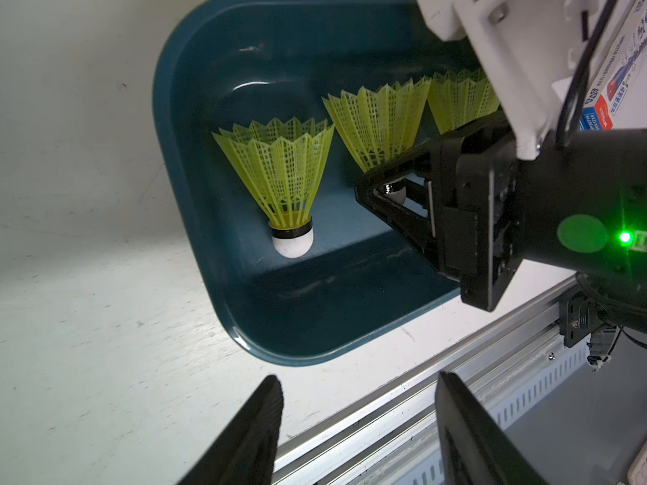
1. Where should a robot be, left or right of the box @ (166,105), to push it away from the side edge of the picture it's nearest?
Left.
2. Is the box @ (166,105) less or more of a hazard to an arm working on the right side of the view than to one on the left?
Less.
